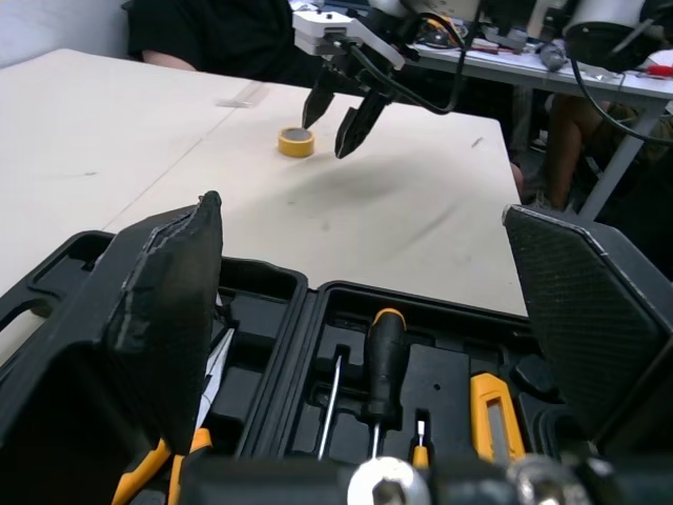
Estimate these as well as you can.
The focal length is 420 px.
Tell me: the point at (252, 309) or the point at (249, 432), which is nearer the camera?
the point at (249, 432)
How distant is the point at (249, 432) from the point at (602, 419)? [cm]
17.5 centimetres
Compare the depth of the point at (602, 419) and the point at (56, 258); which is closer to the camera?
the point at (602, 419)
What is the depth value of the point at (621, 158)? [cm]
127.2 centimetres
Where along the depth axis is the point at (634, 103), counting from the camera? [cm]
102.2 centimetres
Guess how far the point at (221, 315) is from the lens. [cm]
26.0 centimetres
